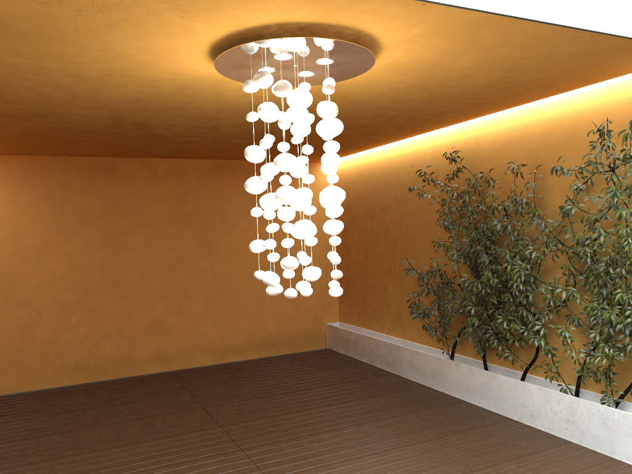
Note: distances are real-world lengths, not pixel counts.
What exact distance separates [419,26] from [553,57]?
49.0 inches

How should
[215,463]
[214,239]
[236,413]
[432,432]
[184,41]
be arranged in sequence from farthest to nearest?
1. [214,239]
2. [236,413]
3. [432,432]
4. [215,463]
5. [184,41]

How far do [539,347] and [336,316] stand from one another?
4217 millimetres

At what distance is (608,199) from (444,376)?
8.75 ft

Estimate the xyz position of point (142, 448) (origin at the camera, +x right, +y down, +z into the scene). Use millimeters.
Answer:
(-1545, 1887, 4886)

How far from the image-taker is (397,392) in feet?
20.5

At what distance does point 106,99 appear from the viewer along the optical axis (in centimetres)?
436

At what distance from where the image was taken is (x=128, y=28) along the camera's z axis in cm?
290

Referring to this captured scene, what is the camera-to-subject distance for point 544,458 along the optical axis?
14.3ft

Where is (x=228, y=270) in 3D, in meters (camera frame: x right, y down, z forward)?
(-1.30, 0.49, 8.12)

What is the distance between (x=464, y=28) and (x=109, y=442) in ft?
15.0

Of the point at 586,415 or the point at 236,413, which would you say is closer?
the point at 586,415

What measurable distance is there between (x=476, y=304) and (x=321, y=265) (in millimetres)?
3631

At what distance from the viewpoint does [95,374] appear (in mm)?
7310

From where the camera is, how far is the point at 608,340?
4.40 m

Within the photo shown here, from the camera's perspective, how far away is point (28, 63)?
3.41 m

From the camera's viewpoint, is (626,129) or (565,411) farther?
(565,411)

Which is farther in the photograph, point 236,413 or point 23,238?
point 23,238

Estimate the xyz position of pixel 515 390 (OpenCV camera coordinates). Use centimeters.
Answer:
(190, 147, 522)

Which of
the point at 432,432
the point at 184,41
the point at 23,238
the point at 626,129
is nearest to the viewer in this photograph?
the point at 184,41

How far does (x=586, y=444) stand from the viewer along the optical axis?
14.9ft

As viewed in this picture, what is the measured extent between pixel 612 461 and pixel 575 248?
1.75 metres

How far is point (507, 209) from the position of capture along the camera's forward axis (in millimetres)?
5145
